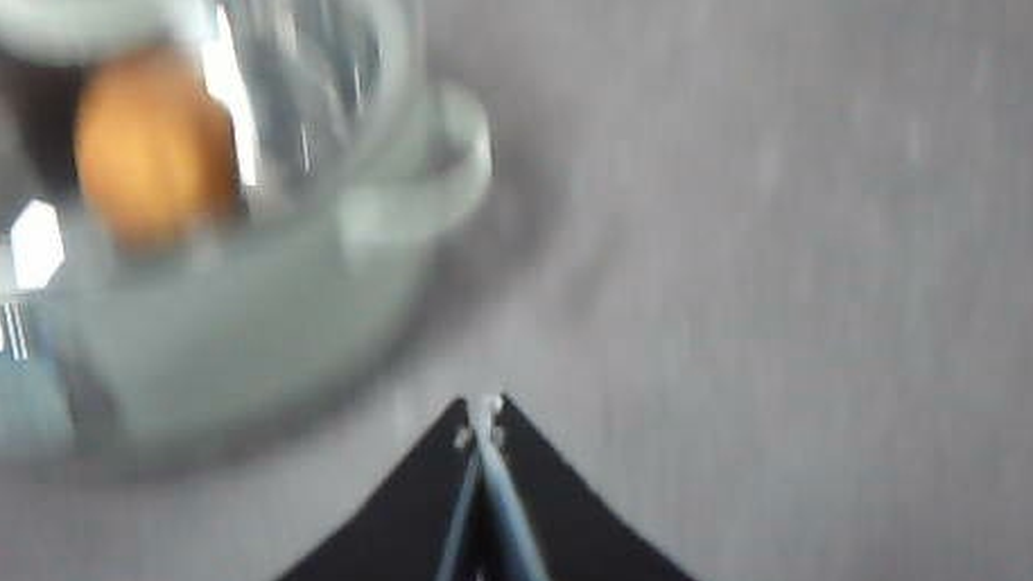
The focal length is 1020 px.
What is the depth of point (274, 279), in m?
0.341
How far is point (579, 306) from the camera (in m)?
0.476
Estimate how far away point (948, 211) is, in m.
0.517
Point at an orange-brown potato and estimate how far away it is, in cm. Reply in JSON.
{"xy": [154, 139], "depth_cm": 39.5}
